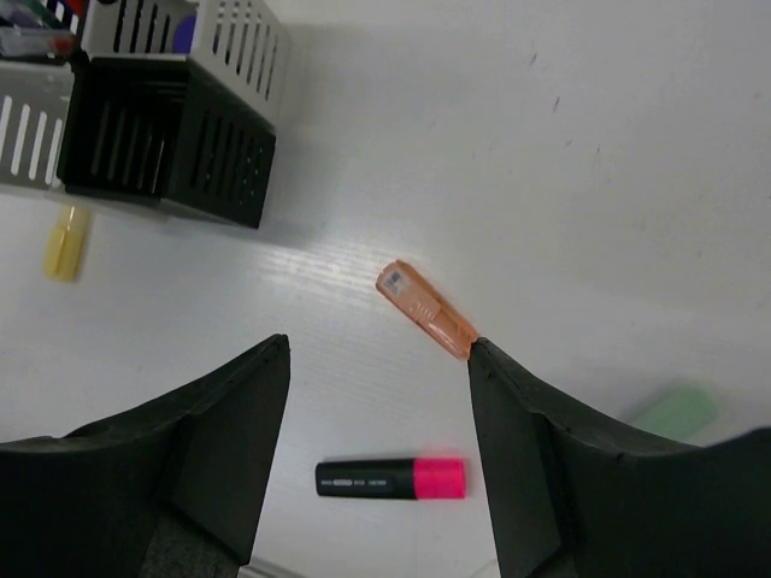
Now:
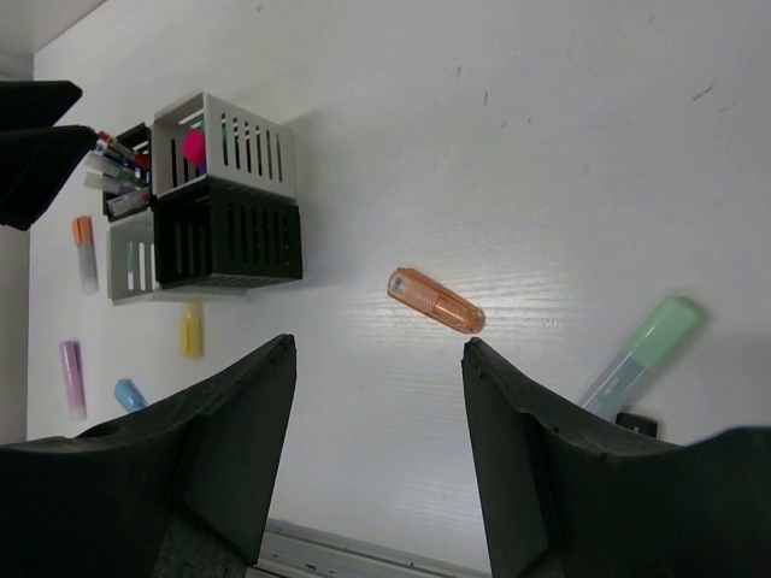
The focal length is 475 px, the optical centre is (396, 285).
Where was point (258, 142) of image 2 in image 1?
[256, 35]
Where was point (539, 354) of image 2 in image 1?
hidden
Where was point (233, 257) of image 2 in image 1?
[193, 182]
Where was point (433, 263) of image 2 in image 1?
[437, 266]
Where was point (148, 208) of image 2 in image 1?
[67, 66]
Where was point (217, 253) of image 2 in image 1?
[177, 173]
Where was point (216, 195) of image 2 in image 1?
[194, 91]
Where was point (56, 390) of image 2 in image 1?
out of view
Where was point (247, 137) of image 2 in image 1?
[246, 22]
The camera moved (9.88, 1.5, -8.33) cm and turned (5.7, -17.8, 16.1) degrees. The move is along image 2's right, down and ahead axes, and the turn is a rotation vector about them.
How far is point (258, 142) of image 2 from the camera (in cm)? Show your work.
Match in image 1: (256, 35)
Lens distortion: small
Corrected for the turn = (256, 35) rotated by (-5.7, 17.8, -16.1) degrees = (357, 128)
Disparity in x = 357 − 258 = 99 px
Pixels from centre = 357 − 396 = -39 px
Depth = (focal length × move right − pixels from centre × move ahead) / disparity = (475 × 9.88 − (-39) × (-8.33)) / 99 = (4693 − 324.87) / 99 = 4368.13 / 99 = 44.1 cm
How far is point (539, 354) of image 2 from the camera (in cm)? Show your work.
Match in image 1: hidden, so can't triangulate
Depth ≈ 34.5 cm
